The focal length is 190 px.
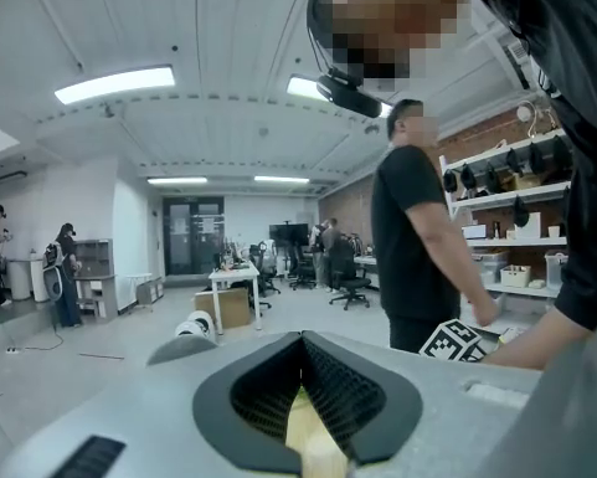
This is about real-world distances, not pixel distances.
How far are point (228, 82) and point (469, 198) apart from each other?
9.940 feet

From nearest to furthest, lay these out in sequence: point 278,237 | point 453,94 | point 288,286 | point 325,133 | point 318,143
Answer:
point 453,94, point 325,133, point 318,143, point 288,286, point 278,237

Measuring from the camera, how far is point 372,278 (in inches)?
153.04

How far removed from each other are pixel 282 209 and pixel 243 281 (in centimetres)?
302.4

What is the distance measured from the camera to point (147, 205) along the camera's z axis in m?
3.808

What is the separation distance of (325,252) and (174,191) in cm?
437.7

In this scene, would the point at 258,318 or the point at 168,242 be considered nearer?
the point at 258,318

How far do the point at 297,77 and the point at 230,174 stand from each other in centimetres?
300.2

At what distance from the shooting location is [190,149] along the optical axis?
299.4 centimetres

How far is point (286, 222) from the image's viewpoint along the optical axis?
5616 millimetres

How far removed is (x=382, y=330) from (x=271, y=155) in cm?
361.1

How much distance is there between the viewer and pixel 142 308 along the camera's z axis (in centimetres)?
285.4

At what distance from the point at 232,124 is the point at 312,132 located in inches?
49.52

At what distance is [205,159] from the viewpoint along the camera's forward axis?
348.3 centimetres

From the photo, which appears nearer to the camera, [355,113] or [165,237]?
[355,113]

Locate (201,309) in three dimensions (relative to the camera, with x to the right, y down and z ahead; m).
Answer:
(-1.228, 0.901, 2.154)

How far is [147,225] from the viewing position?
382.2 centimetres

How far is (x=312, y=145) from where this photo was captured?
3281 millimetres

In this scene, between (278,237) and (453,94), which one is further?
(278,237)

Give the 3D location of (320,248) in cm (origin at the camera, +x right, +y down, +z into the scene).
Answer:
(52.1, 23.4, 435.2)

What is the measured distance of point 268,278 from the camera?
4.140 m

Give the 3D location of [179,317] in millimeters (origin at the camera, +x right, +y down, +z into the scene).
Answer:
(-1945, 1282, 2648)

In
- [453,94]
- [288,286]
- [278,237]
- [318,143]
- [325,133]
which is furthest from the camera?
[278,237]
